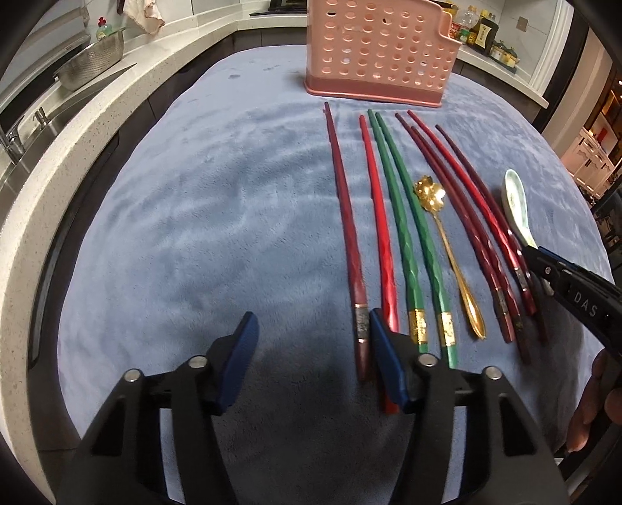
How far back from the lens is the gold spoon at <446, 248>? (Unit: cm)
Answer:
14.4
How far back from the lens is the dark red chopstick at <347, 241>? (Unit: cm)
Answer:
14.1
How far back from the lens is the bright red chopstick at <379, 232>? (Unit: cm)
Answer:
14.4
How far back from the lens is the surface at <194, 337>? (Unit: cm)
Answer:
11.3
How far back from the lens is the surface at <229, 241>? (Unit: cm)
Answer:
13.8
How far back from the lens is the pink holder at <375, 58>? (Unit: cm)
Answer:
19.0
